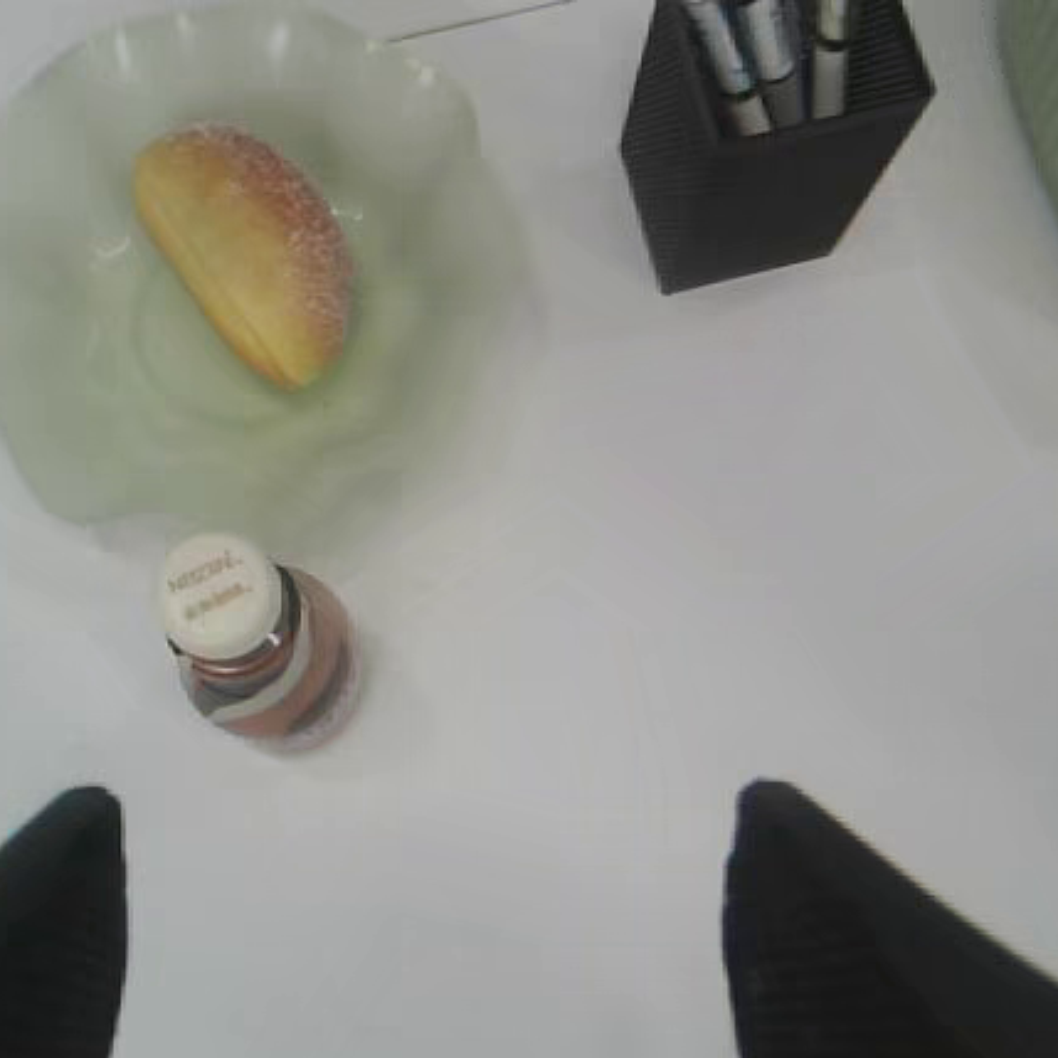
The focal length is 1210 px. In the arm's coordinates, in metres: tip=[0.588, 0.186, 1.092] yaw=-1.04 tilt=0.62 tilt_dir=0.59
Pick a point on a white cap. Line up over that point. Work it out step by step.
White cap: at (218, 578)
Going straight down, the gripper lands at: (447, 863)
Gap right in the picture ≈ -0.057 m
Gap up in the picture ≈ 0.069 m
Picture right, in the arm's axes = (cos(yaw), sin(yaw)) = (cos(-1.04), sin(-1.04)) = (0.506, -0.862)
Picture up, in the arm's axes = (-sin(yaw), cos(yaw)) = (0.862, 0.506)
Move = gap right × picture right + gap up × picture up = -0.057 × (0.506, -0.862) + 0.069 × (0.862, 0.506) = (0.031, 0.084) m
New position = tip + move = (0.588, 0.186) + (0.031, 0.084) = (0.619, 0.270) m
Distance to move = √(0.031² + 0.084²) = 0.090 m
Lined up before the move (within 0.02 m)? 0.090 ≥ 0.02, so no
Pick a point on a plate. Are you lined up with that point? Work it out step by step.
Plate: at (70, 334)
Going straight down, the gripper lands at: (447, 863)
Gap right in the picture ≈ -0.152 m
Gap up in the picture ≈ 0.204 m
Picture right, in the arm's axes = (cos(yaw), sin(yaw)) = (cos(-1.04), sin(-1.04)) = (0.506, -0.862)
Picture up, in the arm's axes = (-sin(yaw), cos(yaw)) = (0.862, 0.506)
Move = gap right × picture right + gap up × picture up = -0.152 × (0.506, -0.862) + 0.204 × (0.862, 0.506) = (0.099, 0.234) m
New position = tip + move = (0.588, 0.186) + (0.099, 0.234) = (0.687, 0.420) m
Distance to move = √(0.099² + 0.234²) = 0.254 m
Lined up (within 0.02 m)? 0.254 ≥ 0.02, so no
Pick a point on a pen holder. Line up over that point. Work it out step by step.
Pen holder: at (733, 208)
Going straight down, the gripper lands at: (447, 863)
Gap right in the picture ≈ 0.102 m
Gap up in the picture ≈ 0.229 m
Picture right, in the arm's axes = (cos(yaw), sin(yaw)) = (cos(-1.04), sin(-1.04)) = (0.506, -0.862)
Picture up, in the arm's axes = (-sin(yaw), cos(yaw)) = (0.862, 0.506)
Move = gap right × picture right + gap up × picture up = 0.102 × (0.506, -0.862) + 0.229 × (0.862, 0.506) = (0.249, 0.028) m
New position = tip + move = (0.588, 0.186) + (0.249, 0.028) = (0.837, 0.214) m
Distance to move = √(0.249² + 0.028²) = 0.251 m
Lined up before the move (within 0.02 m)? 0.251 ≥ 0.02, so no
